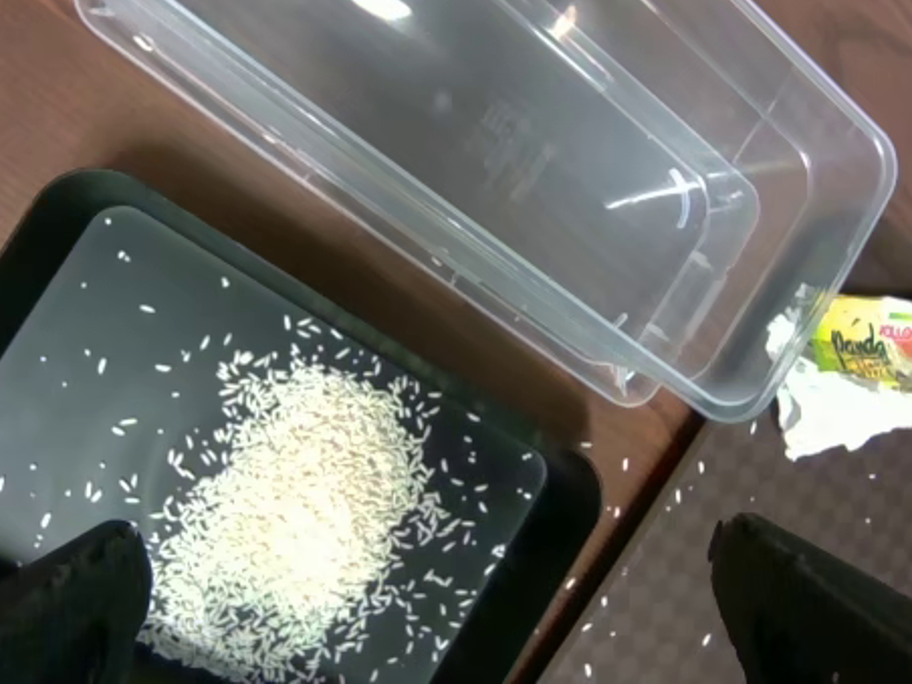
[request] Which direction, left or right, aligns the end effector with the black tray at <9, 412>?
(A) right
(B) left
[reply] (B)
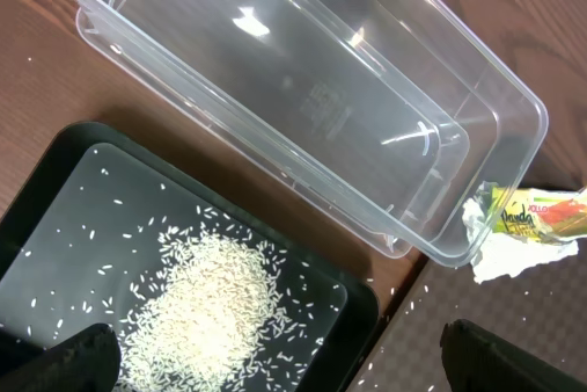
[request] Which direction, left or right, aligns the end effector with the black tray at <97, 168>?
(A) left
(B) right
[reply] (A)
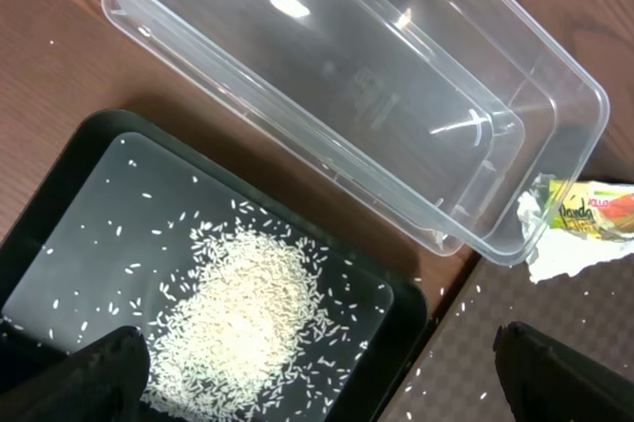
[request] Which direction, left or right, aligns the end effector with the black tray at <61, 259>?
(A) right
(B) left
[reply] (B)
